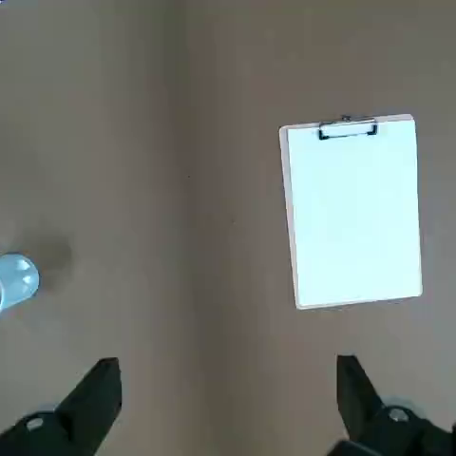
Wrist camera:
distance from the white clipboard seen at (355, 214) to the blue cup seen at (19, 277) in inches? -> 21.4
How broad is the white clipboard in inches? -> 8.7
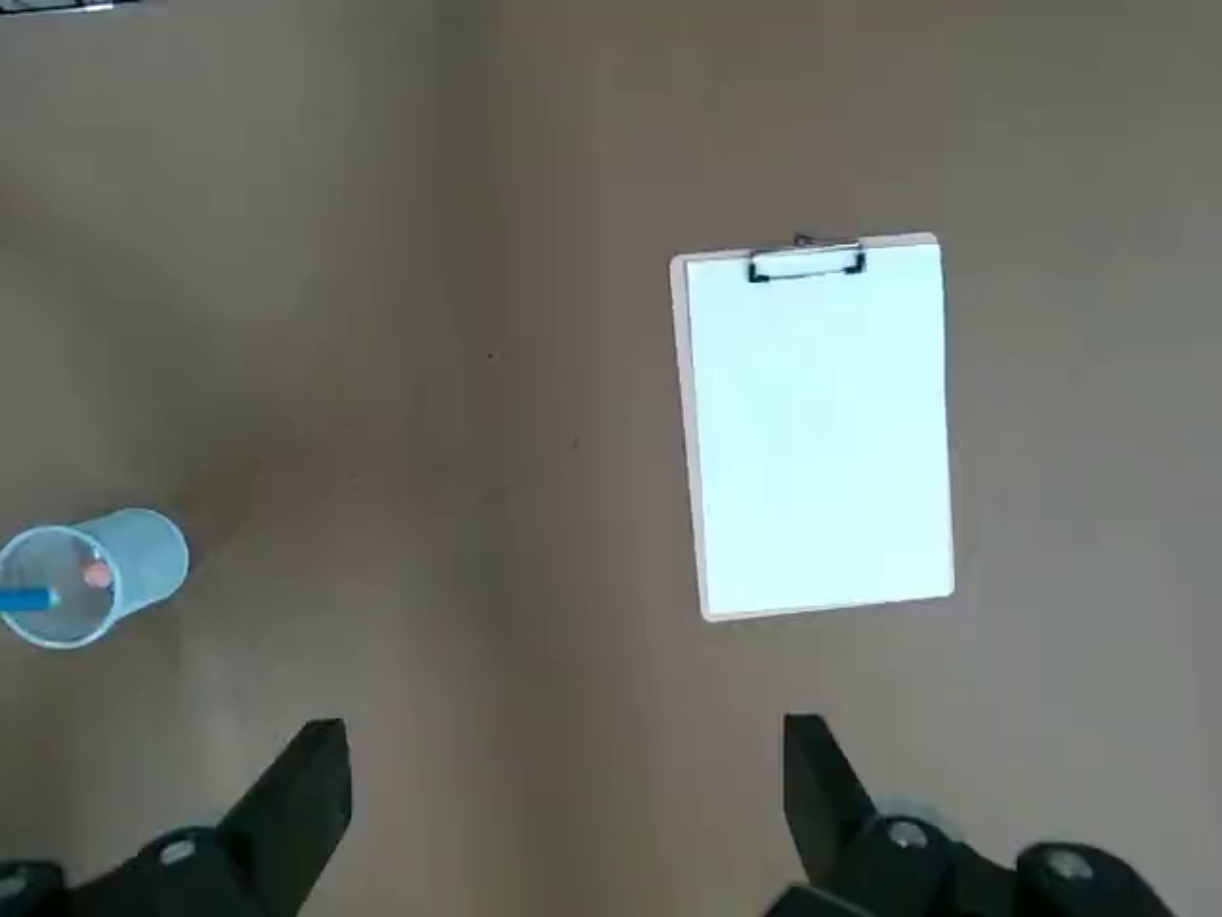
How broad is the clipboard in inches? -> 8.6
